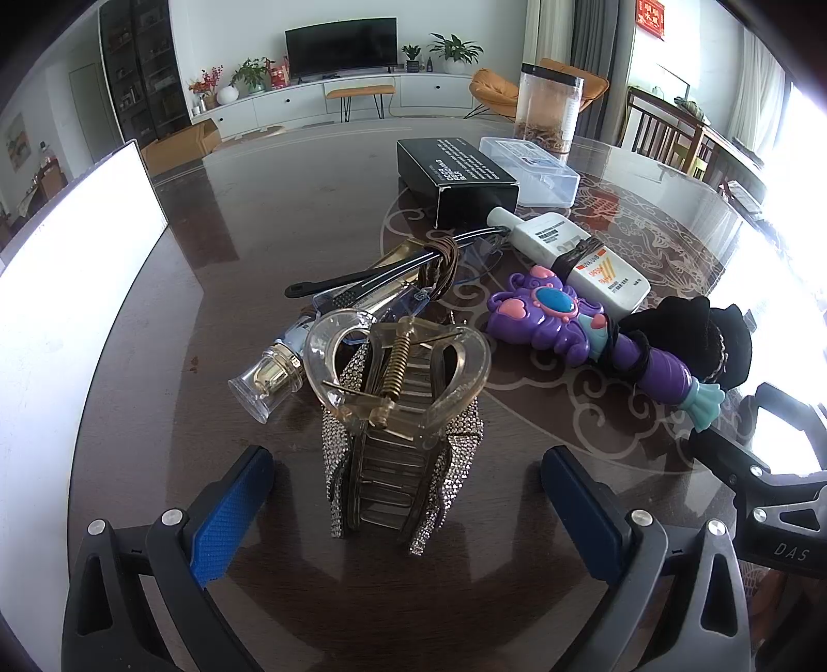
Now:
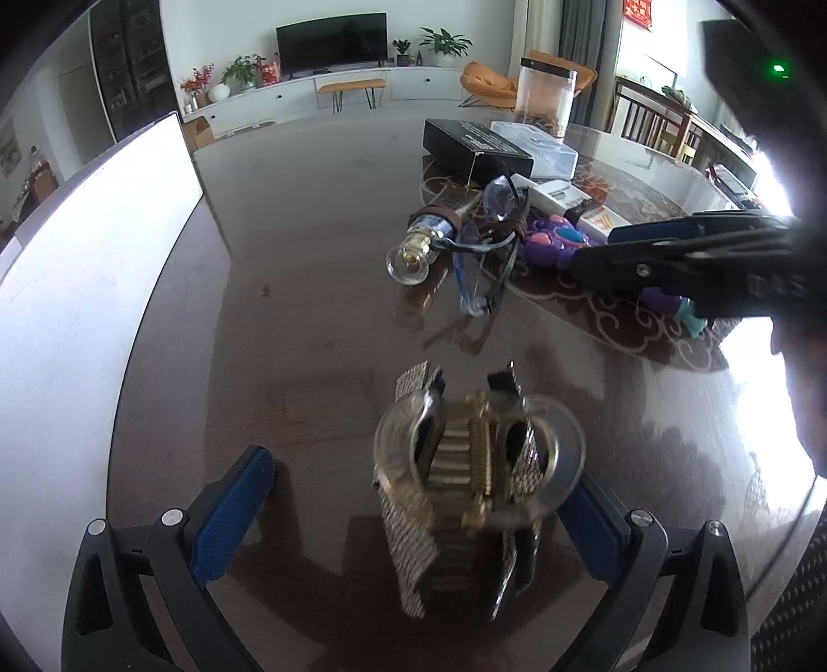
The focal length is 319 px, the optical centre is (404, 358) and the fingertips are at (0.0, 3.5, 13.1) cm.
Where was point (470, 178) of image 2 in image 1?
[438, 217]
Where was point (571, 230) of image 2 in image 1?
[557, 291]
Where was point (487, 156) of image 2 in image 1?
[456, 189]
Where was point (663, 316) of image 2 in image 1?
[662, 401]
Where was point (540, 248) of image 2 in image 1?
[511, 322]
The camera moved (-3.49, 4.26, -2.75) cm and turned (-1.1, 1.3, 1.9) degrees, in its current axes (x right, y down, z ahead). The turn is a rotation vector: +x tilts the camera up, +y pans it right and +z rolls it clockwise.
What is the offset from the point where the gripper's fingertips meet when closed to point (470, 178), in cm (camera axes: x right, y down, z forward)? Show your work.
Match in image 1: (438, 217)
Lens distortion: too large to triangulate
Depth by eye: about 21.3 cm
Right of the camera: about 5.1 cm
Down from the camera: about -13.9 cm
Offset = (right, down, depth) - fingertips = (5.1, -13.9, 21.3) - (0.0, 3.5, 13.1) = (5.1, -17.4, 8.2) cm
Between the fingers? no
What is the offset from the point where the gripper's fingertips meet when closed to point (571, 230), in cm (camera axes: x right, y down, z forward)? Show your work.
Match in image 1: (557, 291)
Lens distortion: too large to triangulate
Depth by eye: about 16.6 cm
Right of the camera: about 10.3 cm
Down from the camera: about -7.9 cm
Offset = (right, down, depth) - fingertips = (10.3, -7.9, 16.6) - (0.0, 3.5, 13.1) = (10.3, -11.4, 3.5) cm
Between the fingers? no
